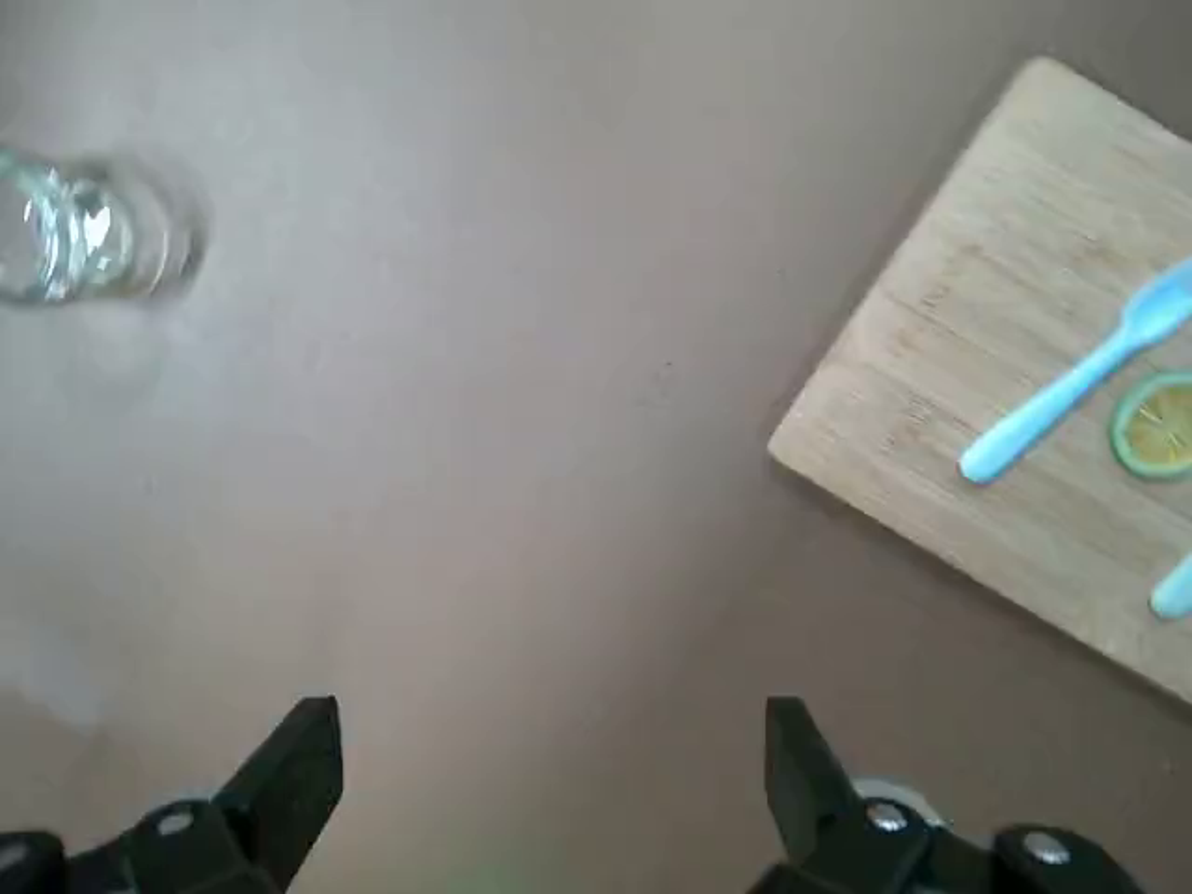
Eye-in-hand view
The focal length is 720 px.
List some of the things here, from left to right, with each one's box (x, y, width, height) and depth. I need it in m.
clear glass jar: [0, 145, 199, 160]; 0.428 m
wooden cutting board: [769, 60, 423, 640]; 0.364 m
light blue utensil: [959, 259, 233, 225]; 0.370 m
lime slice: [1110, 371, 82, 108]; 0.389 m

